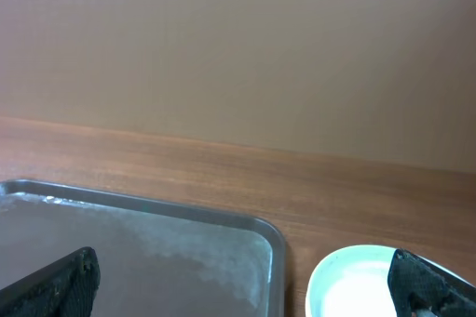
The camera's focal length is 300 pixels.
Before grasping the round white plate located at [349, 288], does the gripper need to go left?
No.

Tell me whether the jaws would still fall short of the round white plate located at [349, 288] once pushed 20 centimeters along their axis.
No.

